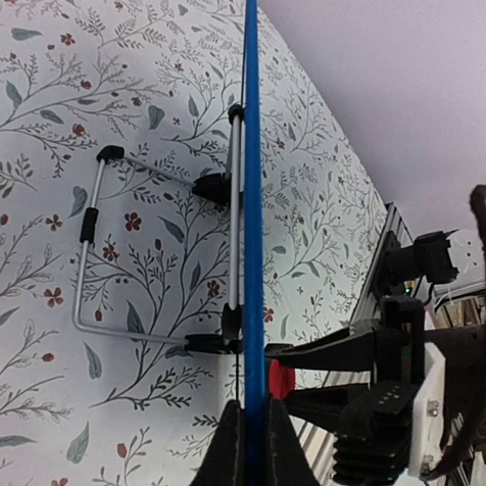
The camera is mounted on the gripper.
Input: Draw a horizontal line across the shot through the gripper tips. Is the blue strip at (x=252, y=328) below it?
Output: no
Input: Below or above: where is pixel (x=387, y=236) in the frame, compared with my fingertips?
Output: above
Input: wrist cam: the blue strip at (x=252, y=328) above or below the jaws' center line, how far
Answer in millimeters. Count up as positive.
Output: +23
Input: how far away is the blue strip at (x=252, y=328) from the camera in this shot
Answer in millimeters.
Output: 95
